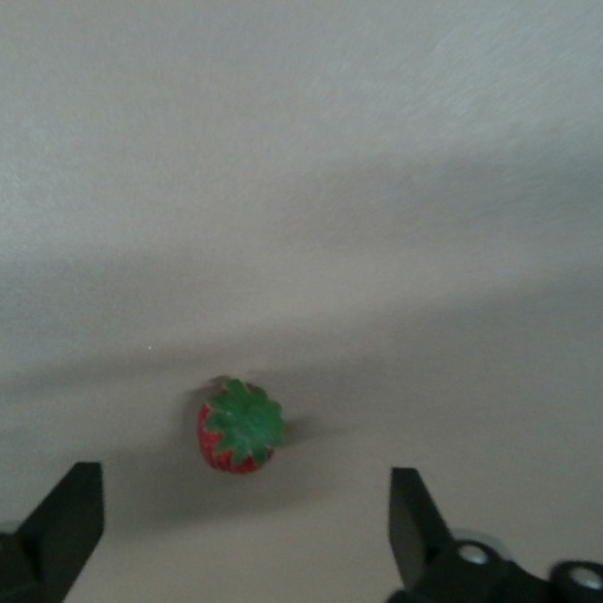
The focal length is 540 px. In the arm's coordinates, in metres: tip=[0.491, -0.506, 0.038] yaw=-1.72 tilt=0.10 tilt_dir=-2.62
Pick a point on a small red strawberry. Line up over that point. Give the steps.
Small red strawberry: at (240, 423)
Going straight down, the gripper lands at: (246, 467)
Gap right in the image ≈ -0.001 m
Gap up in the image ≈ 0.016 m
Image right, in the arm's axes = (cos(yaw), sin(yaw)) = (cos(-1.72), sin(-1.72)) = (-0.149, -0.989)
Image up, in the arm's axes = (-sin(yaw), cos(yaw)) = (0.989, -0.149)
Move = gap right × image right + gap up × image up = -0.001 × (-0.149, -0.989) + 0.016 × (0.989, -0.149) = (0.016, -0.001) m
Goal = tip + move = (0.491, -0.506) + (0.016, -0.001) = (0.507, -0.507) m
Distance to move = √(0.016² + (-0.001)²) = 0.016 m
Lined up already (within 0.02 m)? 0.016 < 0.02, so yes
